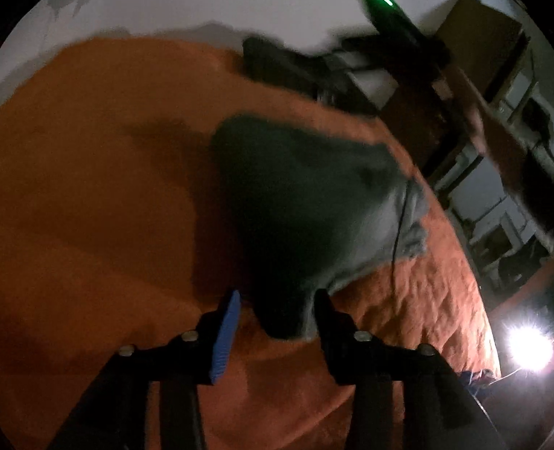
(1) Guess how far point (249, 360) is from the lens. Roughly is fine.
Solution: Its depth is about 8 inches.
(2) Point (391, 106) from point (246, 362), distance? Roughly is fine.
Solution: Approximately 71 inches.
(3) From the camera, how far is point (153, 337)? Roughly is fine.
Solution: Approximately 8 inches.
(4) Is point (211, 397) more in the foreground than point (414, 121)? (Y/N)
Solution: Y
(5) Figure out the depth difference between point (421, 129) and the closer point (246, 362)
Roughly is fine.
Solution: That's about 38 inches.
